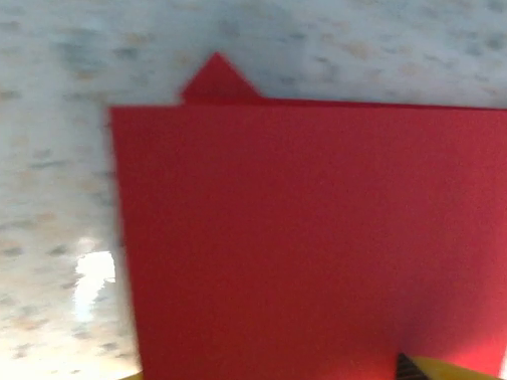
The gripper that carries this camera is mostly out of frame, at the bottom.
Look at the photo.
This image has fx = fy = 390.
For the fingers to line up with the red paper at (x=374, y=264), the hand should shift 0.013 m right.
